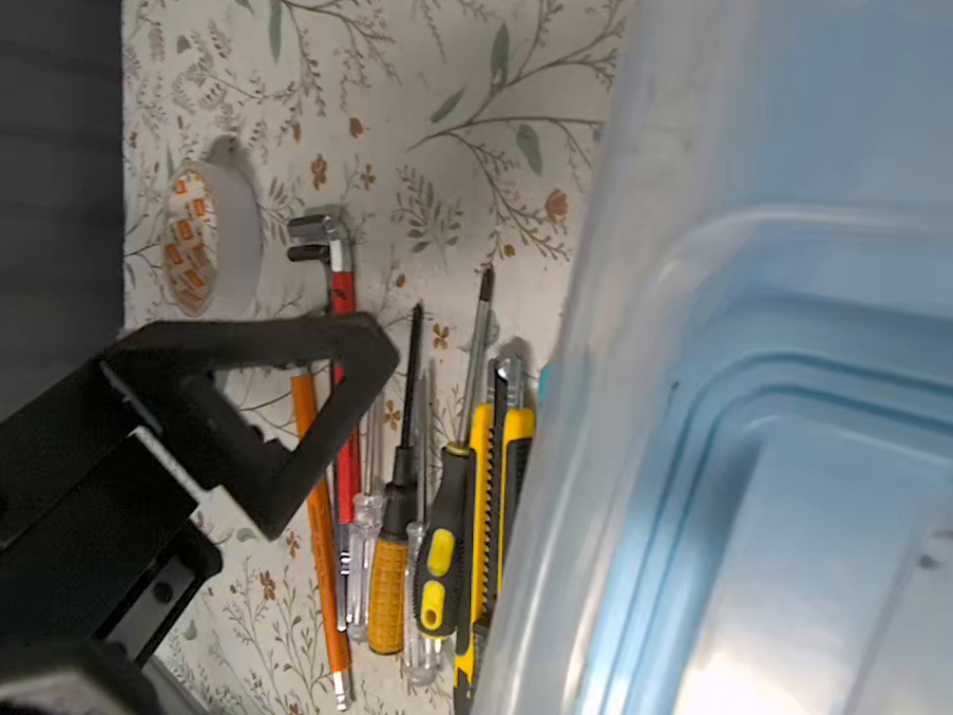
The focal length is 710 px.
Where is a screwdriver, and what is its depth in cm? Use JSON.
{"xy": [391, 553], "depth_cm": 34.9}
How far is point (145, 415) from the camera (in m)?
0.192
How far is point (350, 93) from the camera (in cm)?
37.0
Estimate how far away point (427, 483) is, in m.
0.350
